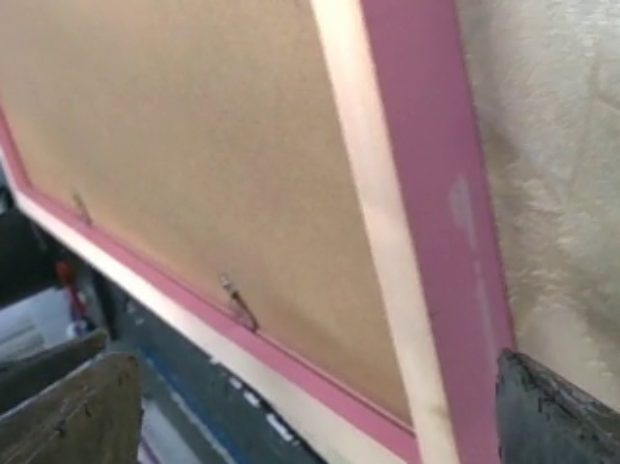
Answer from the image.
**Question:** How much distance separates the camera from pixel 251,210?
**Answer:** 24.4 cm

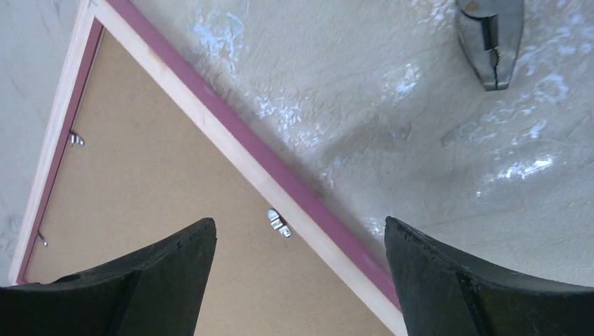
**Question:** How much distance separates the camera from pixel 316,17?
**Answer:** 16.5 cm

